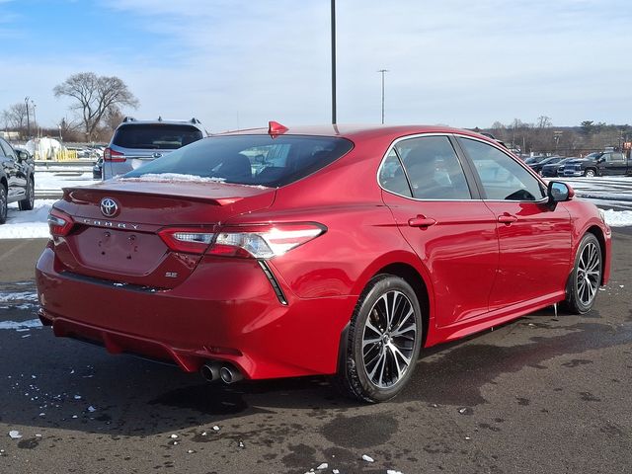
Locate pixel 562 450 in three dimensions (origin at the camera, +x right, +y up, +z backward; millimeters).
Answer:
(1186, -1029, -3174)

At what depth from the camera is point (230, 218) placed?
10.3 ft

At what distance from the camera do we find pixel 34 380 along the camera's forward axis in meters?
4.04

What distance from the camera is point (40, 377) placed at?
4.09m

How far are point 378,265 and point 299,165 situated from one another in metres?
0.72

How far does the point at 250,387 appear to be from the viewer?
3.98 metres

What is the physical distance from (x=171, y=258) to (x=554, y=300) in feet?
11.1

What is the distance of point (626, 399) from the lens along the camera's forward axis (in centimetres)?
386

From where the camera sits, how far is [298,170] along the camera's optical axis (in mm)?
3645

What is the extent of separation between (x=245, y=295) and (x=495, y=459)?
140 centimetres

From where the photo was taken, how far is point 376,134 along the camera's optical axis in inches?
160

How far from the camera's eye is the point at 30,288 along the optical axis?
21.4 ft

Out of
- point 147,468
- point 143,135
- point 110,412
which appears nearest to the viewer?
point 147,468

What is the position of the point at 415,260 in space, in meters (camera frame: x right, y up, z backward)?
(0.57, -0.13, -3.78)

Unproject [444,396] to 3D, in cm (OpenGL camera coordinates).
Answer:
(76, -94, -388)

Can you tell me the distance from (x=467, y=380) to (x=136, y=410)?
6.59 feet

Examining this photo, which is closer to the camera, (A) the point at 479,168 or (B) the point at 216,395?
(B) the point at 216,395

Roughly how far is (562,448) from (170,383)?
2.26m

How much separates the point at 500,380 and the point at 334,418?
4.04 feet

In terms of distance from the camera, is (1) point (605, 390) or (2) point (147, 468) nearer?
(2) point (147, 468)

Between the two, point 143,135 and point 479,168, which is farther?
point 143,135

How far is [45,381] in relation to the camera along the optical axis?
4023 mm

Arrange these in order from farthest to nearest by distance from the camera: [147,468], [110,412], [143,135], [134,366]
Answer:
1. [143,135]
2. [134,366]
3. [110,412]
4. [147,468]
